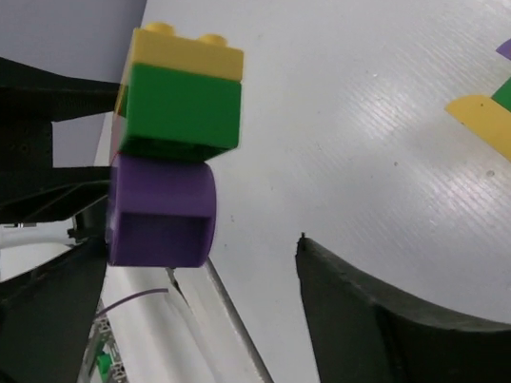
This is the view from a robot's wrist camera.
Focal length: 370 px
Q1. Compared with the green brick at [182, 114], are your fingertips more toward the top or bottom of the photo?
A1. Bottom.

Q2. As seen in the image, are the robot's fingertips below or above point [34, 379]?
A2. Above.

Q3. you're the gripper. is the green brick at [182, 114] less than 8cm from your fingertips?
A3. Yes.

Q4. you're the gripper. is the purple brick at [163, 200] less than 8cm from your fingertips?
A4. Yes.

